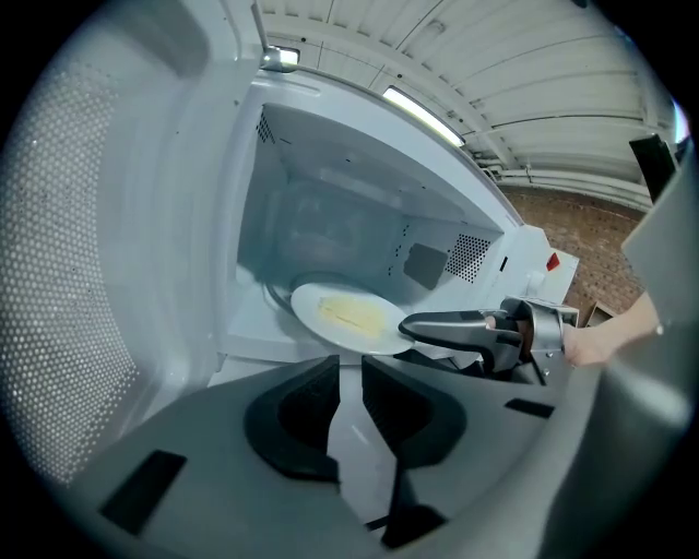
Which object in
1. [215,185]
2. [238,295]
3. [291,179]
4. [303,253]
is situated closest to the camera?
[215,185]

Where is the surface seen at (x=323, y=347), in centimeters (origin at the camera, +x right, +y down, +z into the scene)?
(-2.5, 7.0, 15.4)

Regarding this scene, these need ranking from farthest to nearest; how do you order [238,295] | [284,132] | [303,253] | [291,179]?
[303,253], [291,179], [238,295], [284,132]

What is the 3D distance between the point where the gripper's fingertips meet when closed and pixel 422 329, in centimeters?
6.0

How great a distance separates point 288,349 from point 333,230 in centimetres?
27.6

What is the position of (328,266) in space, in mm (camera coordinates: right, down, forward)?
(-49, -24, 381)

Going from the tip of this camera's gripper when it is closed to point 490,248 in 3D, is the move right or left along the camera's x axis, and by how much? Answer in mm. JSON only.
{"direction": "right", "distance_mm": 181}

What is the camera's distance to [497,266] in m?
0.18

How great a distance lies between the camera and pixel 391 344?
13.6 centimetres

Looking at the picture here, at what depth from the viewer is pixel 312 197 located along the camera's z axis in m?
0.32

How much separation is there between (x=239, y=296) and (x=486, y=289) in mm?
310

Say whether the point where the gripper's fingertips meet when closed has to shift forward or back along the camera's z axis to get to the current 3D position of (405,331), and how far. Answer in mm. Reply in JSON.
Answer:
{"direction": "forward", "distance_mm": 33}

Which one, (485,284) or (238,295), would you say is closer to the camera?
(238,295)

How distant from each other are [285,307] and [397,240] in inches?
12.40

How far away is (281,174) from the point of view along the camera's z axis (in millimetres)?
227

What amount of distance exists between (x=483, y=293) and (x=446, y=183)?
16.2 centimetres

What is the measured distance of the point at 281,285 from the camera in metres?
0.22

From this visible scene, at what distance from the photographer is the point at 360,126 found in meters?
0.08

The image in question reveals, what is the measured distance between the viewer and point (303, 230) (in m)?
0.34

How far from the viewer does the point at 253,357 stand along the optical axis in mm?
133

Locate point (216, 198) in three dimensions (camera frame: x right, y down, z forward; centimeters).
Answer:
(-7.9, -4.7, 7.7)

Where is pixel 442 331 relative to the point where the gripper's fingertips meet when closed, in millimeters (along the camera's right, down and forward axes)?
(70, -8, 13)

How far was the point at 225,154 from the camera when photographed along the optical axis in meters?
0.07

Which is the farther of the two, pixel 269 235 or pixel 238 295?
pixel 269 235

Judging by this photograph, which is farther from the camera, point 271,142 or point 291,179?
point 291,179

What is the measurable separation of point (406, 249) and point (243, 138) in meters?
0.35

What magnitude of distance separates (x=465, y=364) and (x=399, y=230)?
31.8cm
